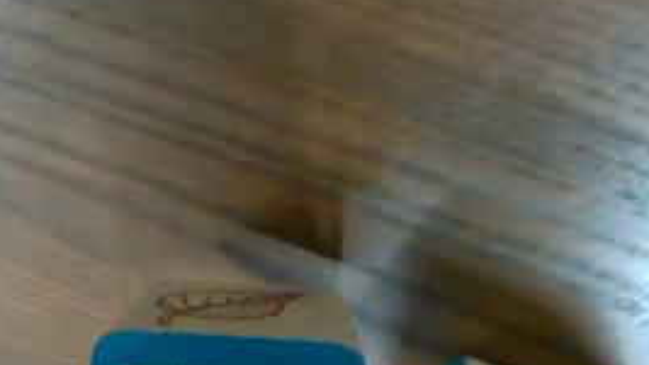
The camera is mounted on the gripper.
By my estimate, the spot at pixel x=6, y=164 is 11.3 cm from the camera.
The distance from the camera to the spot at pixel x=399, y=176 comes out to 10.4 cm.
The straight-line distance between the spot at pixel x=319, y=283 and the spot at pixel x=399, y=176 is 2.4 cm.
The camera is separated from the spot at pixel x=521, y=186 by 10.3 cm.
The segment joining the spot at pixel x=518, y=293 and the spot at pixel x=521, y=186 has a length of 1.9 cm.
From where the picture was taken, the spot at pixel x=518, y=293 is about 11.4 cm away.
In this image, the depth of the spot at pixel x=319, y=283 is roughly 11.9 cm.
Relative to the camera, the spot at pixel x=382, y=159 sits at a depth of 10.3 cm.
